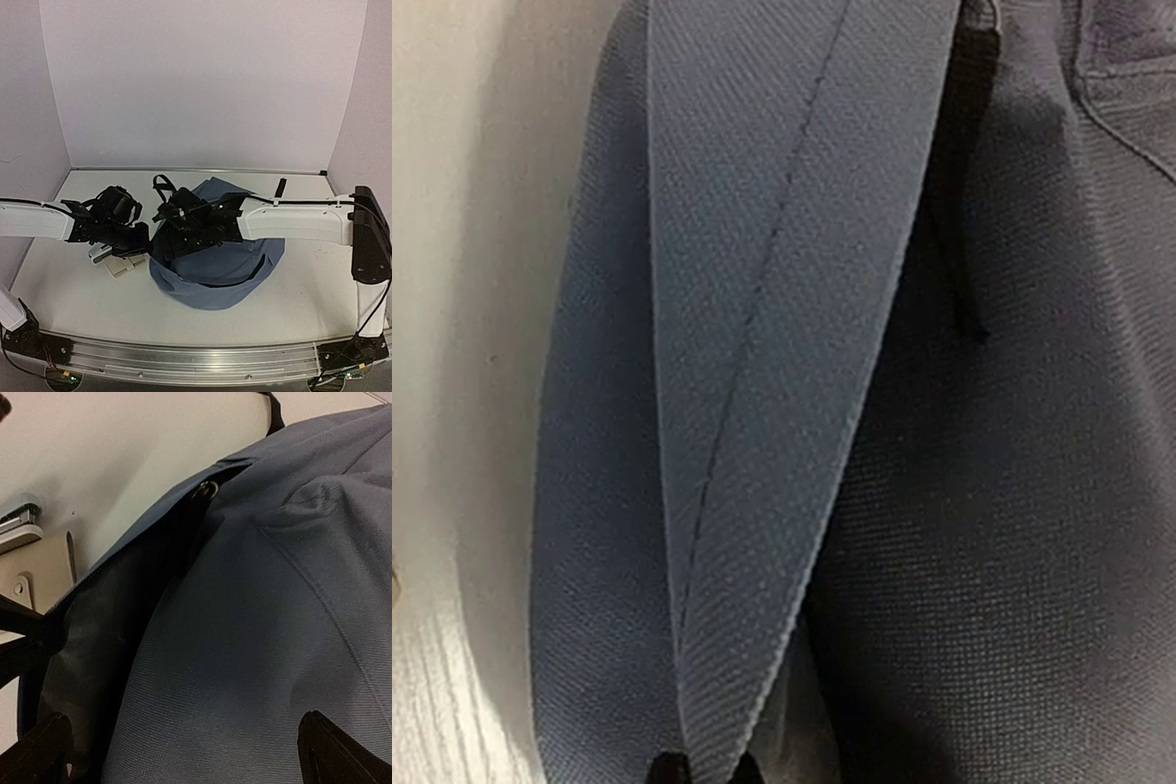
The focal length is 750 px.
> How much reach is still needed along the approach axis to get level with the student bag seen at (775,321)?
Around 2.1 cm
> The student bag seen at (775,321) sideways from the fingers: how far?
Right by 0.7 cm
> According to the camera on the gripper, do we move up or down to point at the student bag seen at (775,321)?
Up
